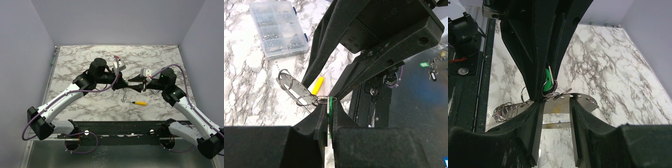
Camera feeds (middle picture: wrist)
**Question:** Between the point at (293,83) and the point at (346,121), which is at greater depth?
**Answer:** The point at (293,83)

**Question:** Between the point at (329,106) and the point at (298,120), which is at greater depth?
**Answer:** The point at (298,120)

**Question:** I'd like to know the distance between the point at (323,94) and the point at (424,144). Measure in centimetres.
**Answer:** 42 centimeters

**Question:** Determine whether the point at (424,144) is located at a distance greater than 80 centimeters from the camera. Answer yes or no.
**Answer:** No

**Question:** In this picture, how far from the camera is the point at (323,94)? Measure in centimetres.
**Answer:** 45 centimeters

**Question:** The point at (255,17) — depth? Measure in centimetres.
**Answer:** 46 centimeters

